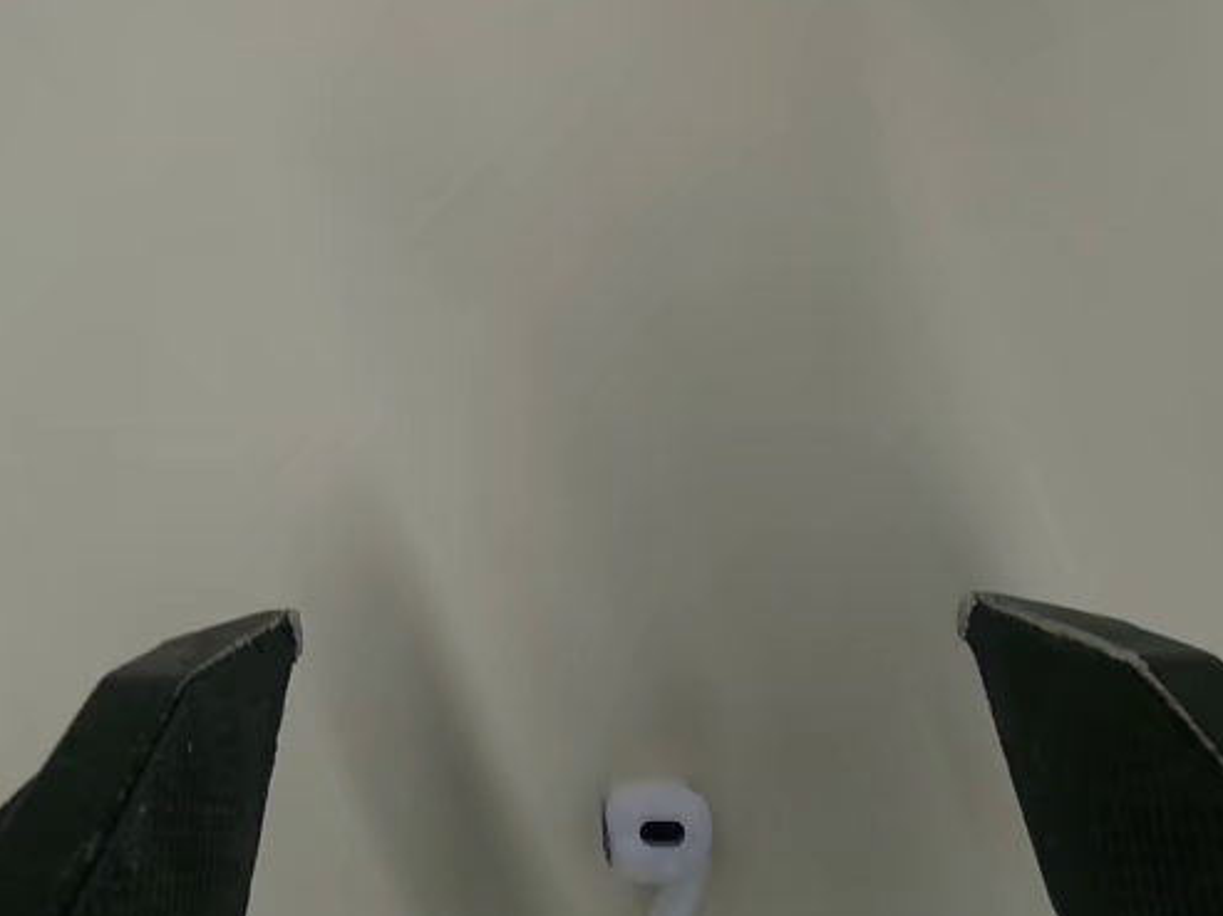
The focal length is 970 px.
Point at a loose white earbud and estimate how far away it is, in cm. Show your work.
Pixel: (658, 852)
Edge pixels: (613, 873), (710, 873)
Apparent size = 710 - 613 = 97 px
Real size: about 1.3 cm
Depth = focal length * real size / apparent size = 970 * 1.3 / 97 = 13.0 cm
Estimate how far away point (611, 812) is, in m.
0.134
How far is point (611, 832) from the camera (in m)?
0.134
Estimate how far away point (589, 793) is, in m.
0.137
